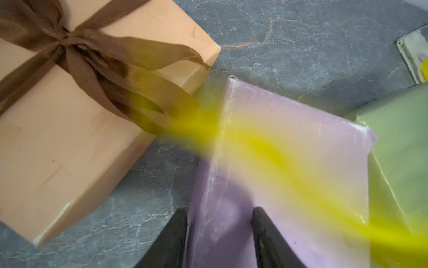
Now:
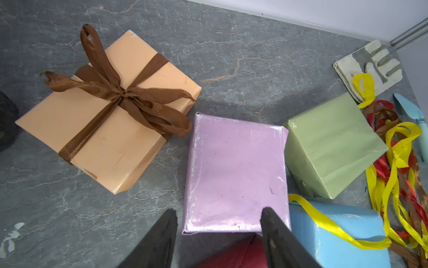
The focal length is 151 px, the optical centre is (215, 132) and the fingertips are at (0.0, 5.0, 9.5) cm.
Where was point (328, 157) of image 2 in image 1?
[415, 182]
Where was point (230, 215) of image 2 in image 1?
out of view
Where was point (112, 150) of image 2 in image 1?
[37, 156]
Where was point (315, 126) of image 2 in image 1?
[397, 128]
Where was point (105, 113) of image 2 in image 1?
[26, 77]
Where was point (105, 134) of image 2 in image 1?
[23, 122]
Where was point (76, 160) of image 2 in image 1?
out of view
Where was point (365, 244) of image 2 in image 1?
out of view
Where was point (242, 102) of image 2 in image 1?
[274, 84]
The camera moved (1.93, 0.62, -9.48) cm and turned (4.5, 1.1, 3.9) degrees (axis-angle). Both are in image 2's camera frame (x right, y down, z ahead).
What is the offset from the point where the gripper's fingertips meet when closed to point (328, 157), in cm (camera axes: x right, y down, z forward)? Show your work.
In image 1: (415, 182)
Lens distortion: small
Without the rotation = (415, 182) rotated by (-4.5, -1.1, -3.9) degrees = (415, 180)
Disparity in x = 415 - 328 = 87 px
Pixels from centre = 415 - 215 = 200 px
Depth = (focal length × move right - pixels from centre × move ahead) / disparity = (151 × 1.93 - 200 × (-9.48)) / 87 = (291.43 - (-1896)) / 87 = 2187.43 / 87 = 25.1 cm
Right of the camera ≈ 18.9 cm
Down from the camera ≈ 4.0 cm
Offset = (right, down, depth) - fingertips = (18.9, 4.0, 25.1) - (0.0, 5.0, 9.5) = (18.9, -1.0, 15.6) cm
Is that point where the fingertips would close? no
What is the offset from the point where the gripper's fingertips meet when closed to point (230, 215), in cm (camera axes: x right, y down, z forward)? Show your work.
In image 1: out of view, so can't triangulate
Depth by eye ≈ 17.2 cm
Right of the camera ≈ 1.7 cm
Down from the camera ≈ 9.0 cm
Offset = (right, down, depth) - fingertips = (1.7, 9.0, 17.2) - (0.0, 5.0, 9.5) = (1.7, 4.0, 7.7) cm
Is that point where the fingertips would close? no
